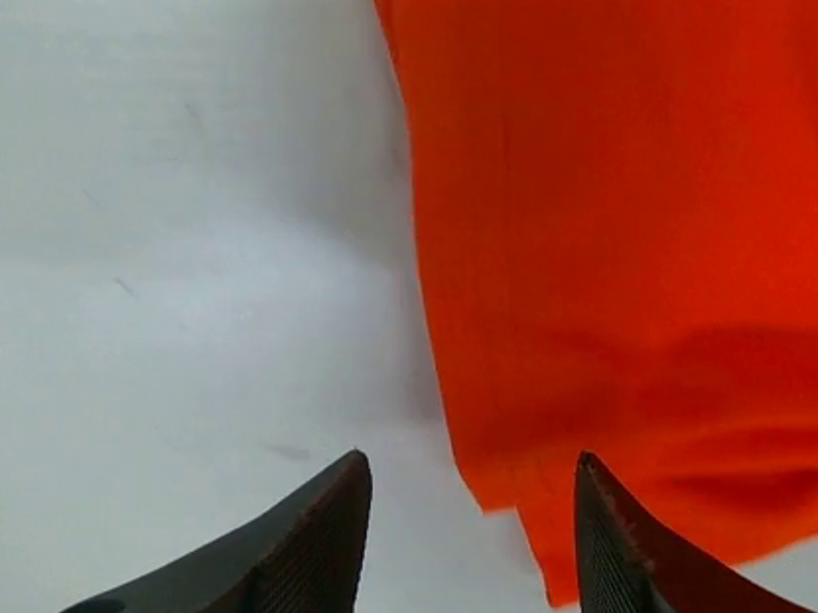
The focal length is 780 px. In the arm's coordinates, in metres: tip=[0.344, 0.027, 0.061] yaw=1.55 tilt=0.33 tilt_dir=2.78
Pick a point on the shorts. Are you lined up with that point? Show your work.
Shorts: pixel (755, 196)
Going straight down, the gripper lands at: (454, 352)
Gap right in the image ≈ 0.064 m
Gap up in the image ≈ 0.039 m
Image right, in the arm's axes = (cos(yaw), sin(yaw)) = (cos(1.55), sin(1.55)) = (0.021, 1.000)
Image up, in the arm's axes = (-sin(yaw), cos(yaw)) = (-1.000, 0.021)
Move = gap right × image right + gap up × image up = 0.064 × (0.021, 1.000) + 0.039 × (-1.000, 0.021) = (-0.038, 0.065) m
Goal = tip + move = (0.344, 0.027) + (-0.038, 0.065) = (0.306, 0.092) m
Length of the move = √((-0.038)² + 0.065²) = 0.075 m
Lined up (within 0.02 m)? 0.075 ≥ 0.02, so no
